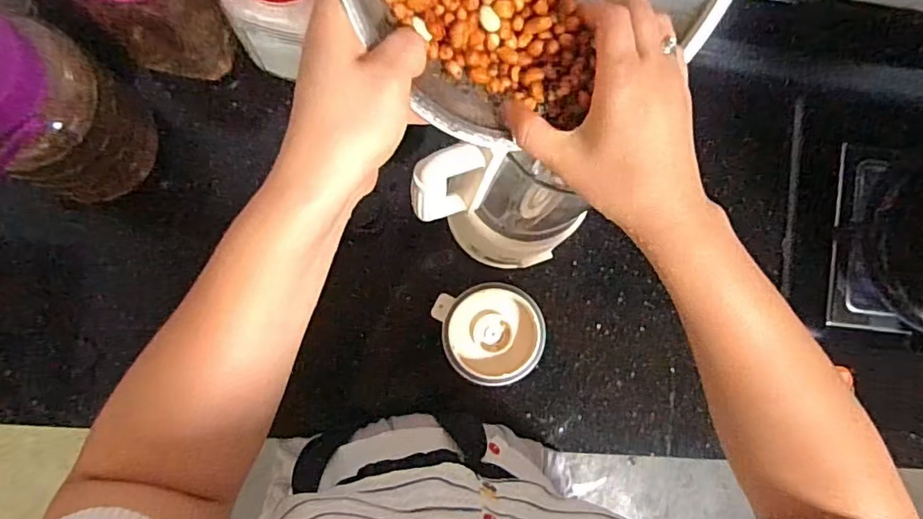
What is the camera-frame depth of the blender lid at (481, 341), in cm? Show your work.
Edge pixels: (432, 318), (544, 318)
Actual size across the line of sight: about 13.3 cm
Size in pixels = 544 - 432 = 112 px
Focal length: about 560 px
Depth = focal length * actual size / size in pixels = 560 * 13.3 / 112 = 66.5 cm
